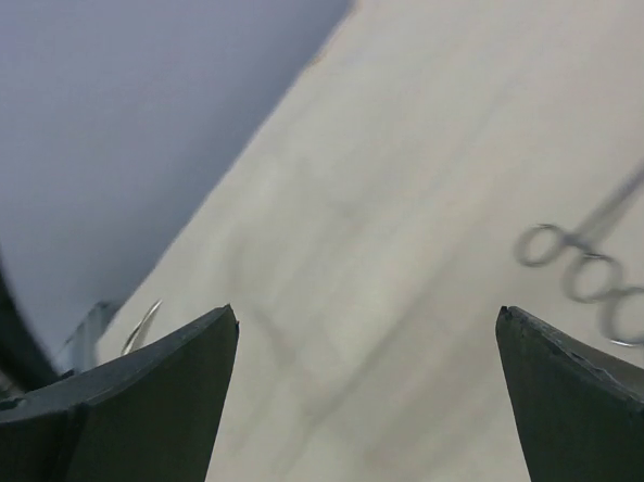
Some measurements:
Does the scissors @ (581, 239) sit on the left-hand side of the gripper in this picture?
No
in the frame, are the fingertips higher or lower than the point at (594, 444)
Higher
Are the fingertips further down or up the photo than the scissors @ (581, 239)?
Down
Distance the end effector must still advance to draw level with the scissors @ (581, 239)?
9.0 cm
